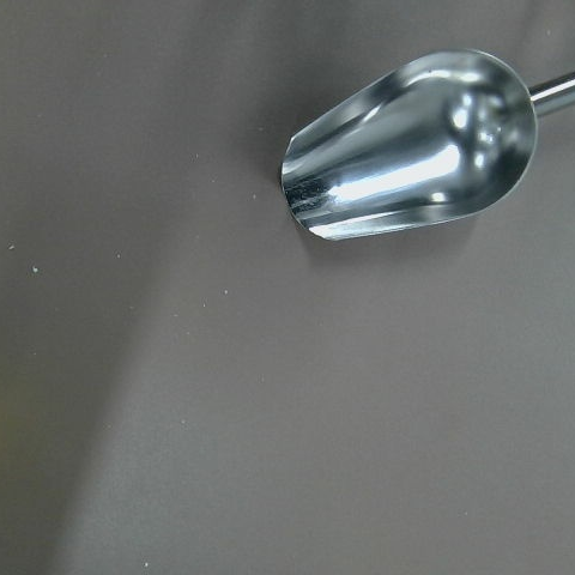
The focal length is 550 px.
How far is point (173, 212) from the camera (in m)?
0.343
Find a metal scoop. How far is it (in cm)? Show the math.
Pixel: (433, 143)
Edges: (428, 55), (500, 198)
Apparent span = √((500 - 428)² + (198 - 55)²) = 160 px
True span ≈ 9.4 cm
Distance = focal length · true span / apparent span = 550 · 9.4 / 160 = 32.3 cm
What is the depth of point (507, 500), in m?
0.365
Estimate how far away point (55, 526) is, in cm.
34.4
